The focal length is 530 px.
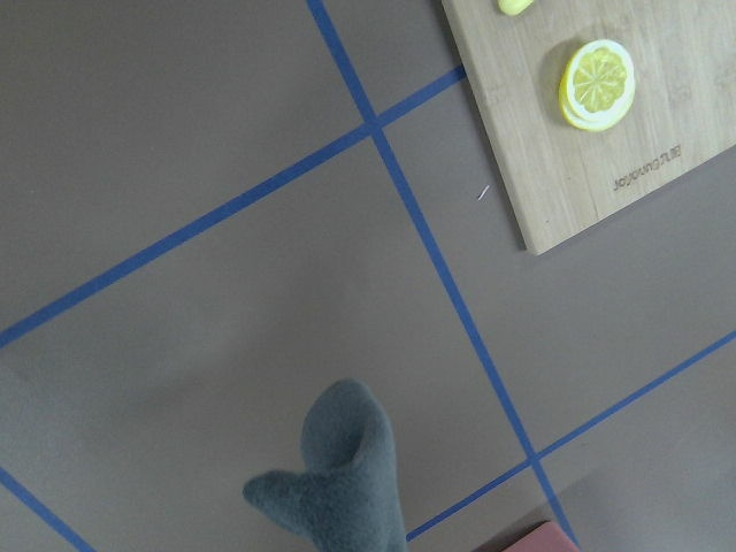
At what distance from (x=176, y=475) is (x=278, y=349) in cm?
14.7

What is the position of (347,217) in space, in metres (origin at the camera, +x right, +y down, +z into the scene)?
(-0.017, -0.049, 0.429)

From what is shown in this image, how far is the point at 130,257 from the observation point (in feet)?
1.30

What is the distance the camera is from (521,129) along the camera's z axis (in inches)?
16.68

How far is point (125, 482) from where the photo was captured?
458mm

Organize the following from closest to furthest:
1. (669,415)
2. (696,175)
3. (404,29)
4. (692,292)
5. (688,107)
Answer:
1. (404,29)
2. (688,107)
3. (696,175)
4. (692,292)
5. (669,415)

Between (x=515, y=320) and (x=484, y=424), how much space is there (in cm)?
11.6

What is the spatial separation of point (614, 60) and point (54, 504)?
0.57m

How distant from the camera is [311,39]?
377 mm

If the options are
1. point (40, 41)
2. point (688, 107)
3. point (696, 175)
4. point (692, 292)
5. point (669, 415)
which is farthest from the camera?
point (669, 415)

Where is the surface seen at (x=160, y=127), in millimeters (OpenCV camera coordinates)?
(-145, -106, 372)

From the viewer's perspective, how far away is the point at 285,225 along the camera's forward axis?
41.8 centimetres

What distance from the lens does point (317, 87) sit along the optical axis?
1.277ft

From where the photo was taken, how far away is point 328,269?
17.32 inches

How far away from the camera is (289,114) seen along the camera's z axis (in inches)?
15.37

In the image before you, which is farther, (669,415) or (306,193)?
(669,415)

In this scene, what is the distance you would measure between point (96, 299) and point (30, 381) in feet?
0.28

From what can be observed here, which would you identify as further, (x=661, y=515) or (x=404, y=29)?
(x=661, y=515)

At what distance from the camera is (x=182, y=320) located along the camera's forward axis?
42.3 cm

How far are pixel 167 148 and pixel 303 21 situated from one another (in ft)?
0.43

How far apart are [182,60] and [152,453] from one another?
1.040 feet

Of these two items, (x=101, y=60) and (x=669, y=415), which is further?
(x=669, y=415)

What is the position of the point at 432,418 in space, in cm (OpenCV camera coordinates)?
(6.3, 13.5, 52.0)
